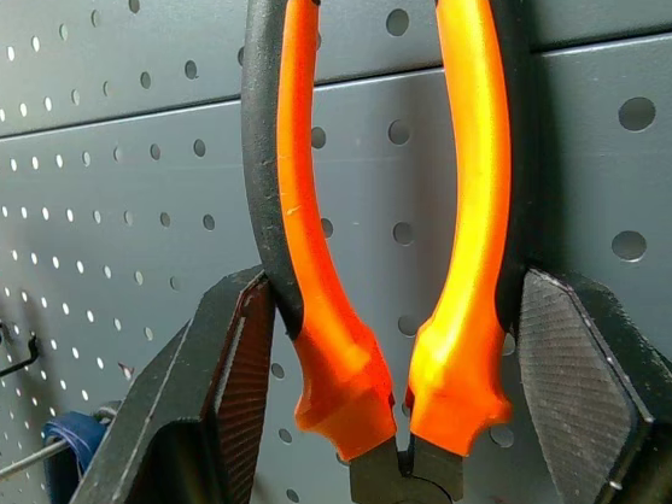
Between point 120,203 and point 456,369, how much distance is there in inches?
5.95

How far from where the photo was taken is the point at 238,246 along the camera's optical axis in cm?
15.0

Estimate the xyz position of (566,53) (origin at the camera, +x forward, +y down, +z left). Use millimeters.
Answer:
(86, -37, -43)

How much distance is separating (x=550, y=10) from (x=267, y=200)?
6.4 centimetres

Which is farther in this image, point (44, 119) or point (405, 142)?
point (44, 119)

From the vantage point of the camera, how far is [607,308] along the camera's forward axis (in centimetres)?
7.1

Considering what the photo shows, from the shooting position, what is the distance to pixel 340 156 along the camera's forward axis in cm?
12.3

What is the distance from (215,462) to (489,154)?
6.4cm

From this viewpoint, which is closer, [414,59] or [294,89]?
[294,89]

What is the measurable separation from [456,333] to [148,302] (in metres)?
0.142

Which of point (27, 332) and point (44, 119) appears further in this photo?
point (27, 332)

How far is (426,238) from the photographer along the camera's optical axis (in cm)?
11.4

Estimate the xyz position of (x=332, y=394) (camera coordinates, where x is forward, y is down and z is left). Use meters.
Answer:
(0.086, 0.026, 0.001)

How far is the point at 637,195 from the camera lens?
0.086 metres

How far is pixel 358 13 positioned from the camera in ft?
0.361

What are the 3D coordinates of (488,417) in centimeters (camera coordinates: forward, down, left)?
(8.5, 3.0, -2.8)

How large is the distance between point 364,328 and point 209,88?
94 millimetres

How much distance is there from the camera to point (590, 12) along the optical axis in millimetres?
83

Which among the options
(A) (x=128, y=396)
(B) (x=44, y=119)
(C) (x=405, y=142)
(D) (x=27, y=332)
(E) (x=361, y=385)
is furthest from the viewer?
(D) (x=27, y=332)

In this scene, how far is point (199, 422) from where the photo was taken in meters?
0.059

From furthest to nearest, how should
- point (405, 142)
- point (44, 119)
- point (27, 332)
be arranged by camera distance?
point (27, 332), point (44, 119), point (405, 142)

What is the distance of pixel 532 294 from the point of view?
84 mm

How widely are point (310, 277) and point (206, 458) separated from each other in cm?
3.5
